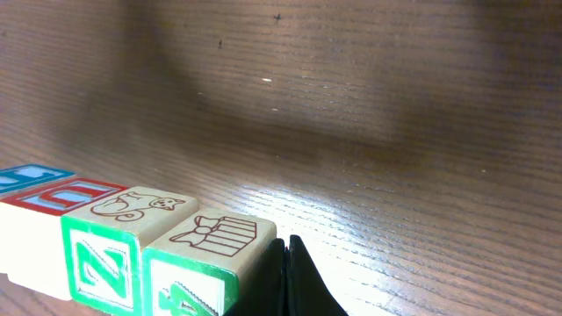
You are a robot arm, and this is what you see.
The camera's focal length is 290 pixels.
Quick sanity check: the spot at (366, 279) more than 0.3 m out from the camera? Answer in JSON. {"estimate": false}
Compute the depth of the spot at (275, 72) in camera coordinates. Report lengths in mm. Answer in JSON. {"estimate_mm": 160}
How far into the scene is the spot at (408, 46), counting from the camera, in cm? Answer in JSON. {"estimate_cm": 13.9}
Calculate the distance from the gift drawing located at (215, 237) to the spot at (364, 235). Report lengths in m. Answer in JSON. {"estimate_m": 0.087}
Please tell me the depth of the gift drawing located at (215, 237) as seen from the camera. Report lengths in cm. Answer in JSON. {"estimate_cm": 9.0}
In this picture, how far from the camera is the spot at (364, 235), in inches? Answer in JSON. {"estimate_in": 5.8}
